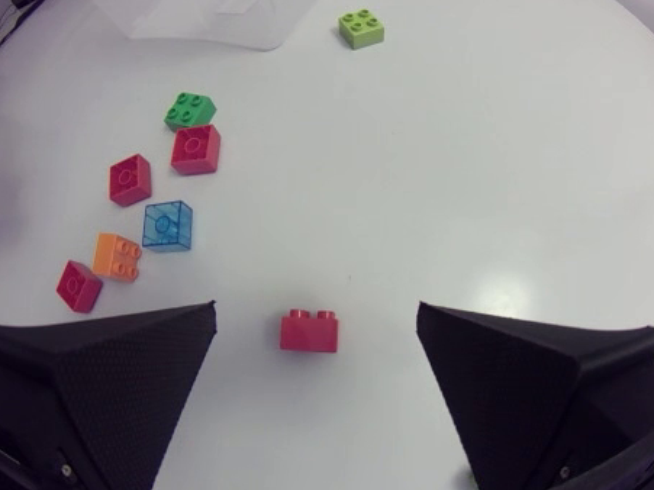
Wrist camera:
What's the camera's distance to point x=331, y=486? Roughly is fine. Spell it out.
One hundred eighty-one millimetres.

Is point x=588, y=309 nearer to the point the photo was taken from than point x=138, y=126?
Yes.

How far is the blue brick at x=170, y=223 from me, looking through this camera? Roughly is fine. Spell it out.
Two hundred twelve millimetres.

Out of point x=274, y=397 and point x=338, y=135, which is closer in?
Point x=274, y=397.

